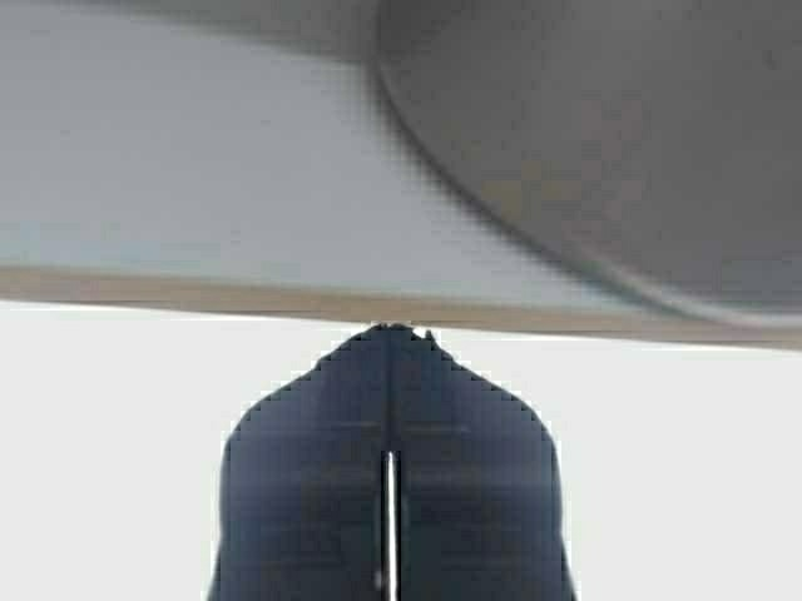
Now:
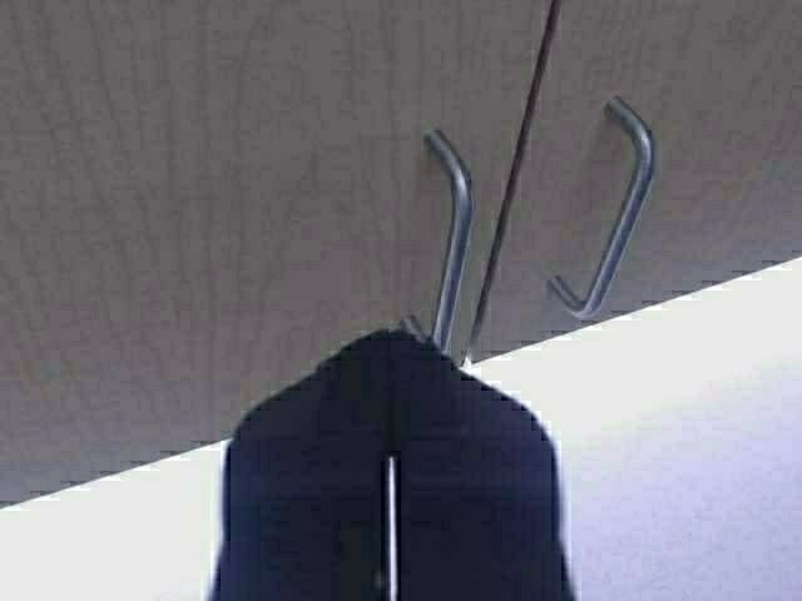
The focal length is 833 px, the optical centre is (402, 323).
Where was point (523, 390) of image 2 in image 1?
[646, 468]
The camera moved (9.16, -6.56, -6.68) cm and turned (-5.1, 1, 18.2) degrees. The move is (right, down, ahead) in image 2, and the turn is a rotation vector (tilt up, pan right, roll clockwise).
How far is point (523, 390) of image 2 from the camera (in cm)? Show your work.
Match in image 1: (646, 468)
Lens distortion: small
Without the rotation = (646, 468) rotated by (5.1, -1, -18.2) degrees = (650, 313)
Shift in x = 650 - 523 = 127 px
Pixels from centre = 650 - 402 = 248 px
Depth = (focal length × move right - pixels from centre × move ahead) / shift = (833 × 9.16 - 248 × (-6.68)) / 127 = (7630.28 - (-1656.64)) / 127 = 9286.92 / 127 = 73.1 cm
